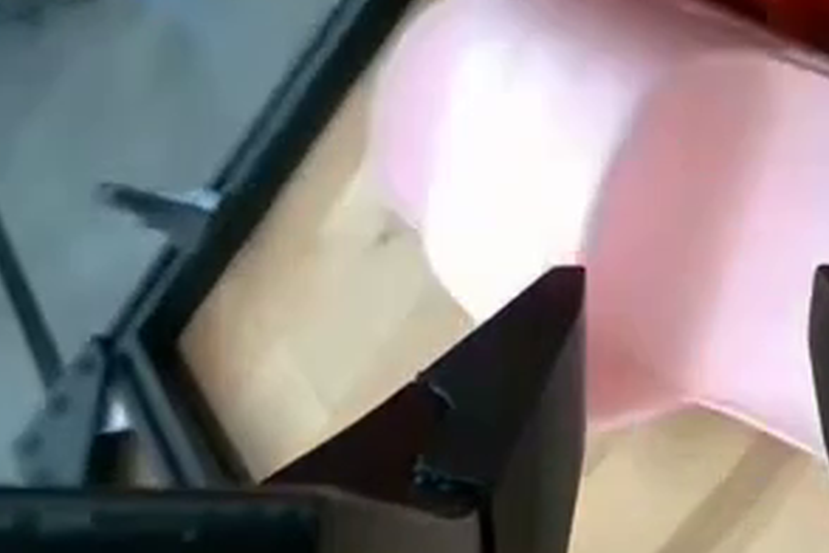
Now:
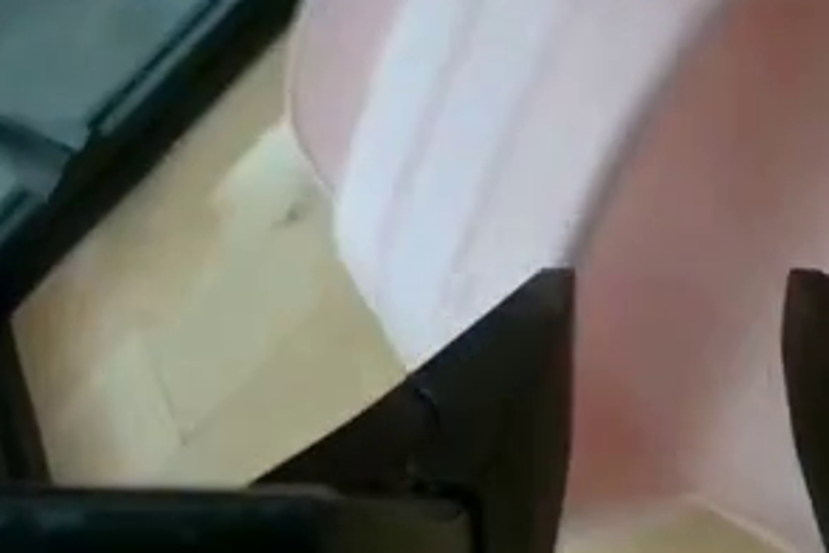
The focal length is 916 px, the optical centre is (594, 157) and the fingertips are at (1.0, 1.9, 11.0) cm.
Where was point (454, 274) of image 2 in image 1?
[511, 268]
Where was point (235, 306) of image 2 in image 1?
[351, 311]
